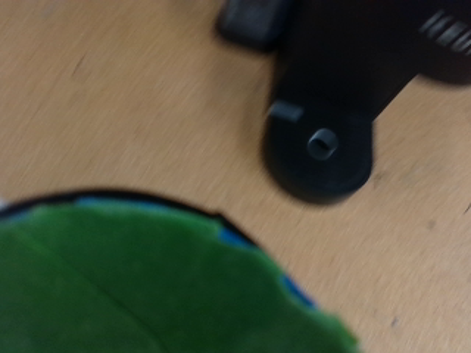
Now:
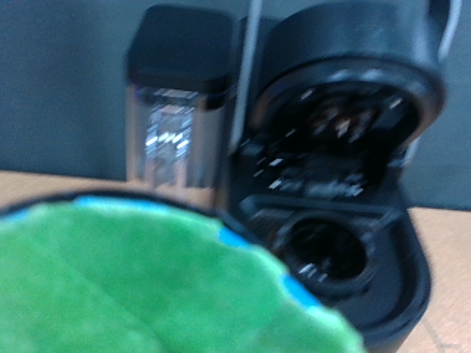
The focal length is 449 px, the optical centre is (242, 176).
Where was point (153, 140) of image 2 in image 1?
out of view
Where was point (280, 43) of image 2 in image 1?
out of view
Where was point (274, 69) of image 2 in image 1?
out of view
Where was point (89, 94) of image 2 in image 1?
out of view
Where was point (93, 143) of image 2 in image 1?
out of view
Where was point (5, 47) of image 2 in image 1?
out of view
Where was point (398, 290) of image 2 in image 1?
out of view
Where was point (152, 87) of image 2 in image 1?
out of view
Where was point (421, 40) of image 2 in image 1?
out of view
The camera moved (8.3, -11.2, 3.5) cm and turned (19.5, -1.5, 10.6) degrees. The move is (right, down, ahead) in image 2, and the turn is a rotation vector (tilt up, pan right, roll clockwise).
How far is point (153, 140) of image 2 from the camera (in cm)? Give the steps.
In image 1: out of view, so can't triangulate
Estimated depth ~ 32.5 cm
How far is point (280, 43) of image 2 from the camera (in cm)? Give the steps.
In image 1: out of view, so can't triangulate
Estimated depth ~ 23.8 cm
